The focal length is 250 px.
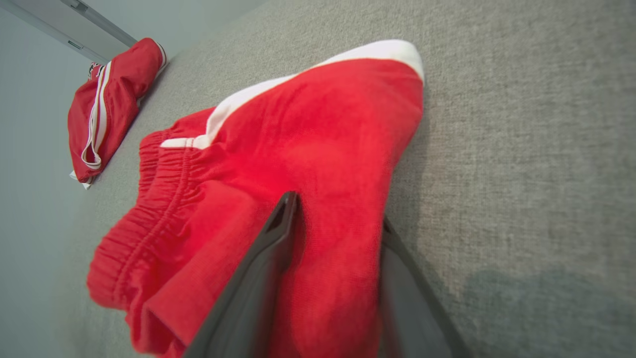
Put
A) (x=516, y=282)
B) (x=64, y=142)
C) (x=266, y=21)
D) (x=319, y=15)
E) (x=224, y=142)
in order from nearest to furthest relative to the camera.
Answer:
1. (x=516, y=282)
2. (x=224, y=142)
3. (x=319, y=15)
4. (x=266, y=21)
5. (x=64, y=142)

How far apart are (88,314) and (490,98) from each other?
1.228 feet

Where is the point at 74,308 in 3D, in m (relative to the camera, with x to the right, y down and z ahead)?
(-0.274, 0.147, 0.261)

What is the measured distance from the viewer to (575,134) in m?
0.078

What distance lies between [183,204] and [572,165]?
187mm

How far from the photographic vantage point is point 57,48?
0.605 metres

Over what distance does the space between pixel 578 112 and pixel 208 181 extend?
0.177 m

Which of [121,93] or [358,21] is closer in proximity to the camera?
[358,21]

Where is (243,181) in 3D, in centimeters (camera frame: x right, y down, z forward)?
(-4.4, 0.2, 14.5)

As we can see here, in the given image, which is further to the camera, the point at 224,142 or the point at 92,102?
the point at 92,102

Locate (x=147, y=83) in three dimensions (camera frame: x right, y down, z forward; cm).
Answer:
(-22.8, -12.7, 32.2)

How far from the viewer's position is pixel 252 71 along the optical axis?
0.664 feet

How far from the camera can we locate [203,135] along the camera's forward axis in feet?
0.555

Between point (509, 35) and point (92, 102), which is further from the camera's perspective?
point (92, 102)

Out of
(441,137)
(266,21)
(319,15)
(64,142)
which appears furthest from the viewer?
(64,142)

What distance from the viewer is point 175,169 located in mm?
165

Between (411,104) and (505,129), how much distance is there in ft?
0.117

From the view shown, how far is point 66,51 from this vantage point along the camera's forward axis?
62.1cm

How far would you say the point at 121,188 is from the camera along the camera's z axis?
10.67 inches

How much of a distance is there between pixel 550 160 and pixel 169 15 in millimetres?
853

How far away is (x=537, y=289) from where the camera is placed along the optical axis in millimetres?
71

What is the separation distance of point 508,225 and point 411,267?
0.036m

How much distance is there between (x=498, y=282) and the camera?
7.7 centimetres
